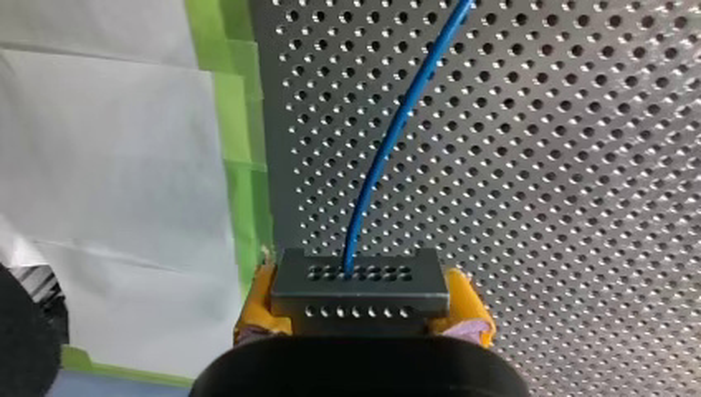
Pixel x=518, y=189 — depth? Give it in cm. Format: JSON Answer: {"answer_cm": 41.4}
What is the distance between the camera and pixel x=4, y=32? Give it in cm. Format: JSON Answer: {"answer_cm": 42.9}
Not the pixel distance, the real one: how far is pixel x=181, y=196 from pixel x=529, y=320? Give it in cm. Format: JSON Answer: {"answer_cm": 36.6}
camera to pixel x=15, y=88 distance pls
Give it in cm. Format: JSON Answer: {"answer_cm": 45.3}
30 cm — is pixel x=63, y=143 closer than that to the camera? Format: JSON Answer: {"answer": false}
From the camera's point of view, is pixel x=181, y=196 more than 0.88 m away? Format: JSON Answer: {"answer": false}
